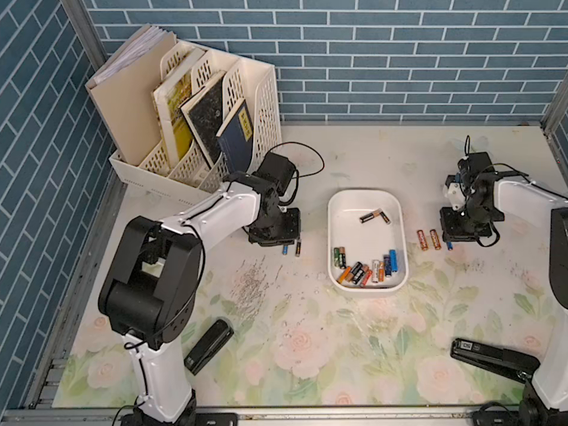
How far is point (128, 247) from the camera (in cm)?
51.4
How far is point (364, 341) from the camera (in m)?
0.861
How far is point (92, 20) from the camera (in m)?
1.019
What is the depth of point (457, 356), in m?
0.834
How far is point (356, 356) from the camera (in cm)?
84.0
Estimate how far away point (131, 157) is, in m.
1.029
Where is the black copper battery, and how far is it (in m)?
(367, 217), 1.028 m
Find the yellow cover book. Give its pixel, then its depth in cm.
(175, 132), 99.6 cm
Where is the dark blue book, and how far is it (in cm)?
(238, 136), 105.5 cm
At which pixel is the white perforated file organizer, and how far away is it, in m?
(217, 109), 1.018 m
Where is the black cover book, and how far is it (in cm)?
(203, 113), 99.3 cm
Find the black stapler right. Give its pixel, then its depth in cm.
(518, 364), 80.0 cm
